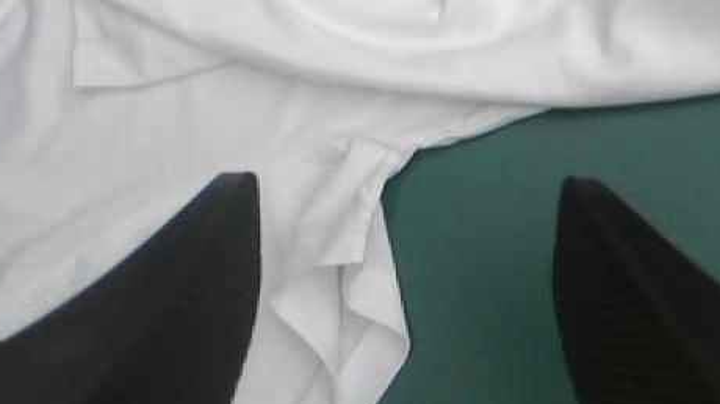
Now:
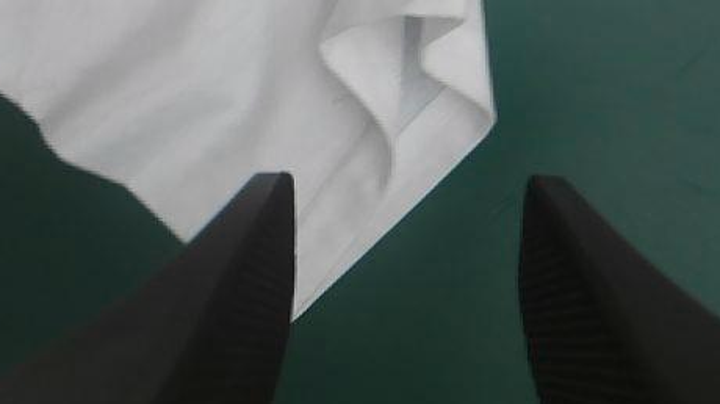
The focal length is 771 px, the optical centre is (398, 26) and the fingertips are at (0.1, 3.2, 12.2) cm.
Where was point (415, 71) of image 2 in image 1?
[349, 312]
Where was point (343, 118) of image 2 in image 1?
[299, 359]
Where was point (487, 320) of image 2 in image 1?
out of view
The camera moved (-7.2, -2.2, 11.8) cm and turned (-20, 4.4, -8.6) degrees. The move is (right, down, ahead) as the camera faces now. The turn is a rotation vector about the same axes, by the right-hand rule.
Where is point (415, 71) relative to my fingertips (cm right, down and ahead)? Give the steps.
Match in image 1: (349, 312)
Lens distortion: small
Without the rotation = (349, 312) rotated by (20, -4.4, 8.6) degrees = (273, 19)
Parallax in x = 273 - 415 = -142 px
Pixels from centre = 273 - 398 = -125 px
Depth = (focal length * move right - pixels from centre * move ahead) / parallax = (771 * (-7.2) - (-125) * 11.8) / (-142) = (-5551.2 - (-1475)) / (-142) = -4076.2 / (-142) = 28.7 cm
Right of the camera = (x - centre x) * depth / focal length = (415 - 398) * 28.7 / 771 = 0.6 cm
Down from the camera = (y - centre y) * depth / focal length = (71 - 26) * 28.7 / 771 = 1.7 cm
Offset = (right, down, depth) - fingertips = (0.6, 1.7, 28.7) - (0.1, 3.2, 12.2) = (0.5, -1.5, 16.5) cm
Between the fingers? no
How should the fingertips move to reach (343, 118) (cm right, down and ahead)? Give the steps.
Match in image 1: (299, 359)
Lens distortion: small
Without the rotation = (299, 359) rotated by (20, -4.4, 8.6) degrees = (222, 53)
Parallax in x = 222 - 343 = -121 px
Pixels from centre = 222 - 398 = -176 px
Depth = (focal length * move right - pixels from centre * move ahead) / parallax = (771 * (-7.2) - (-176) * 11.8) / (-121) = (-5551.2 - (-2076.8)) / (-121) = -3474.4 / (-121) = 28.7 cm
Right of the camera = (x - centre x) * depth / focal length = (343 - 398) * 28.7 / 771 = -2.0 cm
Down from the camera = (y - centre y) * depth / focal length = (118 - 26) * 28.7 / 771 = 3.4 cm
Offset = (right, down, depth) - fingertips = (-2.0, 3.4, 28.7) - (0.1, 3.2, 12.2) = (-2.1, 0.2, 16.5) cm
Between the fingers? no
